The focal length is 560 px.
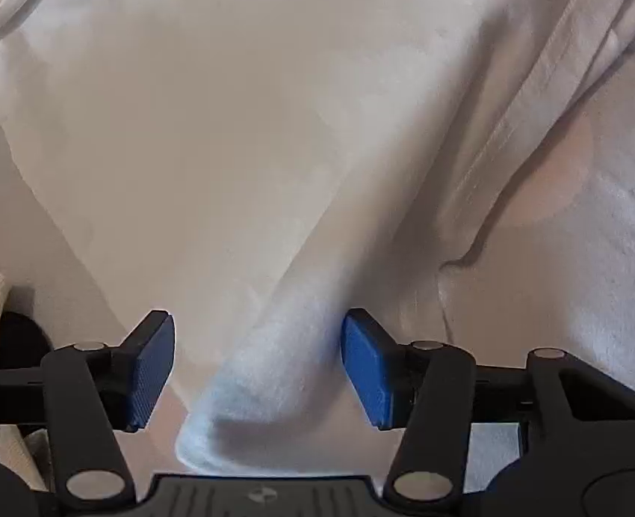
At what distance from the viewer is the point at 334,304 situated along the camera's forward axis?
172 millimetres

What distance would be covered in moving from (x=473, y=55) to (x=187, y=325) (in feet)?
0.494

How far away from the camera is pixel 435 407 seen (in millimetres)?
83

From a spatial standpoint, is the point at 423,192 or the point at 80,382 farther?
the point at 423,192

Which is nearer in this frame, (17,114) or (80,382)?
(80,382)

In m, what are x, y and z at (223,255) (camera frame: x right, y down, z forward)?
(-0.038, -0.001, 0.226)

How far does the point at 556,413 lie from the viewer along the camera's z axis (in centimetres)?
7.8

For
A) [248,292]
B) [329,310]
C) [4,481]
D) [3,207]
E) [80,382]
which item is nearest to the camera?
[4,481]

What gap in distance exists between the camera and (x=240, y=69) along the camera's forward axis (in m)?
0.236

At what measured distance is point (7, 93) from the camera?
27.0 cm

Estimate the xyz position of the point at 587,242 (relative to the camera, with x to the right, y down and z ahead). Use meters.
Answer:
(0.101, -0.003, 0.192)

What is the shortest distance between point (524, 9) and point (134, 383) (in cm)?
17.6

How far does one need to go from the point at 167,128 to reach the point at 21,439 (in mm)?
155

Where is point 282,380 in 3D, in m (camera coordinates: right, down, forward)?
(-0.010, 0.038, 0.173)

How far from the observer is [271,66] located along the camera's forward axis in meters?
0.233

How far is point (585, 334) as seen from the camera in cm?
19.0

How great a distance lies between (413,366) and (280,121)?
0.147 m

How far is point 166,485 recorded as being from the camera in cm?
6.2

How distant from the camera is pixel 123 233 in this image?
0.239 m

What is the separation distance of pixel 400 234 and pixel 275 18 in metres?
0.121

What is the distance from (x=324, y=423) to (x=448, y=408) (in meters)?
0.110

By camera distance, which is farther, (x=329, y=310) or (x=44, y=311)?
(x=44, y=311)

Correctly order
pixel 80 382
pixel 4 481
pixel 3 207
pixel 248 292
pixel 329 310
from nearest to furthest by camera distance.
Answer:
pixel 4 481
pixel 80 382
pixel 329 310
pixel 248 292
pixel 3 207
